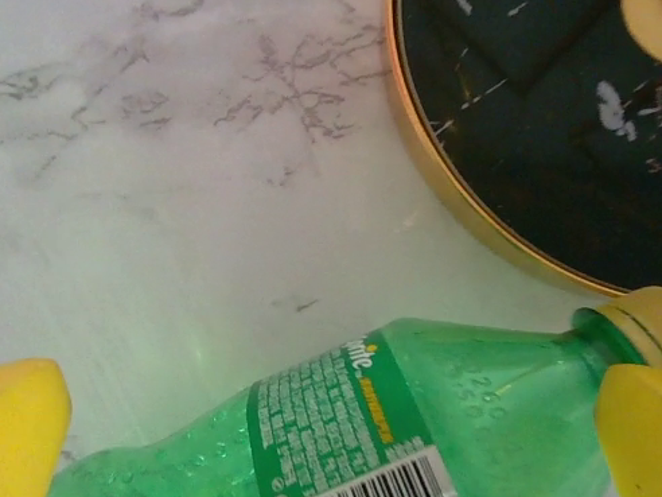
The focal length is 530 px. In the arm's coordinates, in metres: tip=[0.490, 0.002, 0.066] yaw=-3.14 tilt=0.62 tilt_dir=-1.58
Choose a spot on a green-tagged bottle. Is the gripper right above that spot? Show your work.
Green-tagged bottle: at (428, 434)
Where the gripper would land: (331, 352)
Gap right in the picture ≈ 0.016 m
Gap up in the picture ≈ -0.006 m
Picture right, in the arm's axes = (cos(yaw), sin(yaw)) = (cos(-3.14), sin(-3.14)) = (-1.000, -0.002)
Picture up, in the arm's axes = (-sin(yaw), cos(yaw)) = (0.002, -1.000)
Move = gap right · picture right + gap up · picture up = 0.016 · (-1.000, -0.002) + (-0.006) · (0.002, -1.000) = (-0.016, 0.006) m
Target = tip + move = (0.490, 0.002) + (-0.016, 0.006) = (0.474, 0.008) m
Distance to move = √((-0.016)² + 0.006²) = 0.017 m
Lined up (within 0.02 m)? 0.017 < 0.02, so yes
